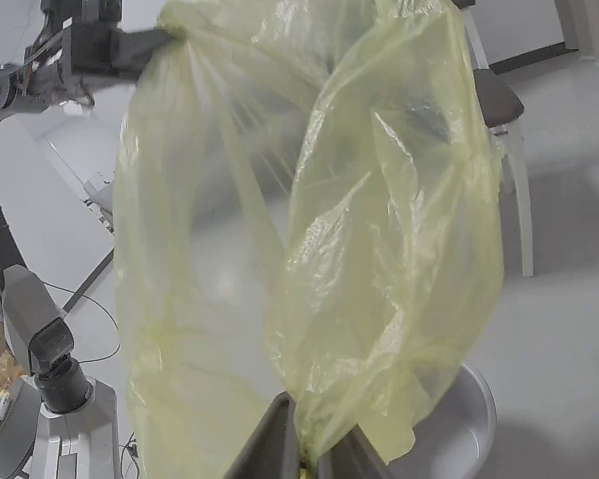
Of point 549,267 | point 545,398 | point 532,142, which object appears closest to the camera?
point 545,398

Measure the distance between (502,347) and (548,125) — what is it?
1.046 m

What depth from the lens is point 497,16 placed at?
4.496 ft

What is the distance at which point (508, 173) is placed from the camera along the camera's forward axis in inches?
32.39

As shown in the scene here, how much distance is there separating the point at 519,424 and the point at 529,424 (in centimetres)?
2.1

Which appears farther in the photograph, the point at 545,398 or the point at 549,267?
the point at 549,267

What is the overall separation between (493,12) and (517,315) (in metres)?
1.998

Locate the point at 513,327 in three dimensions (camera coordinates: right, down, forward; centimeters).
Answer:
(47.6, 19.5, 53.8)

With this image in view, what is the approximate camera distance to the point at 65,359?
1.150ft

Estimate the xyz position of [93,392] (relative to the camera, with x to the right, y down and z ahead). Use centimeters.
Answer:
(-35.2, 25.9, 39.6)

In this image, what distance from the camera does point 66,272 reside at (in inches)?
110.45

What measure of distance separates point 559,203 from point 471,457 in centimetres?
74.2

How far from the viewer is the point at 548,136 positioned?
2.985 ft

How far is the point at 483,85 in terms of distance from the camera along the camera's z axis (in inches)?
20.43

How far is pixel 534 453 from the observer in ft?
1.120

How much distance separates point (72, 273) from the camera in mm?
2875

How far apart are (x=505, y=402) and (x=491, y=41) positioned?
7.058 ft

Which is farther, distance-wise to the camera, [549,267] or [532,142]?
[532,142]

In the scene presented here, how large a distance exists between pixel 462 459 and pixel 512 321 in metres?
0.319

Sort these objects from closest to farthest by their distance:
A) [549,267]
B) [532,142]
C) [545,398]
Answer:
[545,398] → [549,267] → [532,142]

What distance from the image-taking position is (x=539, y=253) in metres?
0.620

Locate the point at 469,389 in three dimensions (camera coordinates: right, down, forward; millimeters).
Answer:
(248, 218, 357)
